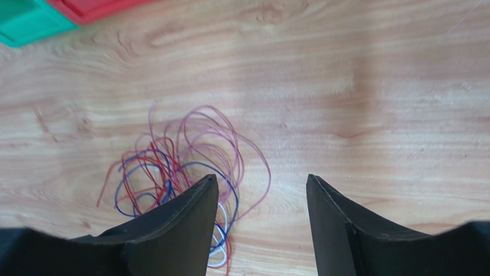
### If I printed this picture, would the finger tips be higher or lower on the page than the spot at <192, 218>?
The finger tips are higher in the picture.

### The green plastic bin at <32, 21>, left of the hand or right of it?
From what I can see, left.

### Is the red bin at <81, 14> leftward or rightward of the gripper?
Left.

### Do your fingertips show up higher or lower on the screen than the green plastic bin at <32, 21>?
The fingertips are lower in the picture.

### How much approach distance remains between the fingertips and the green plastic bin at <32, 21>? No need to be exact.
Around 20 cm forward.

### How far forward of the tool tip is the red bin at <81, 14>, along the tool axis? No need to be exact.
The red bin at <81, 14> is 19 cm ahead.

